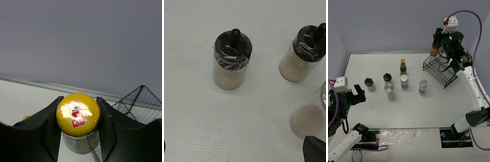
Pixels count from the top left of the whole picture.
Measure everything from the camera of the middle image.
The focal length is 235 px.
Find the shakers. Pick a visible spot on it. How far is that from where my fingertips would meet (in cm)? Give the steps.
Where the fingertips would meet: pixel (233, 139), depth ≈ 14.9 cm
Shakers: pixel (232, 58), depth ≈ 36.4 cm
Ahead = object depth − fingertip depth = 36.4 − 14.9 = 21.5 cm
Right of the fingertips ≈ -1.1 cm
Down from the fingertips ≈ -10.1 cm
Distance = √(ahead² + right² + down²) = √(21.5² + (-1.1)² + (-10.1)²) = 23.8 cm
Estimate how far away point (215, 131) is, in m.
0.439
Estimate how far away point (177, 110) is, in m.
0.442
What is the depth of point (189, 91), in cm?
45.6
